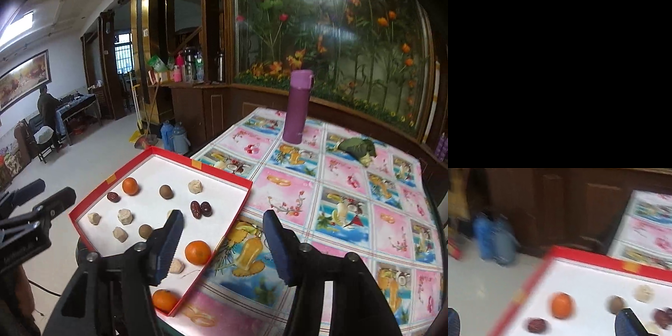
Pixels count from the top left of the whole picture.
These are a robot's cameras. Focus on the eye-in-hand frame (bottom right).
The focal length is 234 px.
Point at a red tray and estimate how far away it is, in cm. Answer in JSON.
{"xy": [620, 263], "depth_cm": 36.6}
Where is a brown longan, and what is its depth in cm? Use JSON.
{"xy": [616, 304], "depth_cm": 29.2}
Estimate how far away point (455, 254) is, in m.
1.919
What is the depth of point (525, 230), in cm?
176.6
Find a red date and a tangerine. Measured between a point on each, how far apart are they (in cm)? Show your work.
Red date: at (537, 325), depth ≈ 27.2 cm
Tangerine: at (561, 304), depth ≈ 28.6 cm
Gap across the image ≈ 3.8 cm
Depth gap = 28.6 - 27.2 = 1.4 cm
Total distance = sqrt(gap across the image^2 + depth gap^2) = sqrt(3.8^2 + 1.4^2) = 4.0 cm
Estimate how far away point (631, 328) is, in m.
0.090
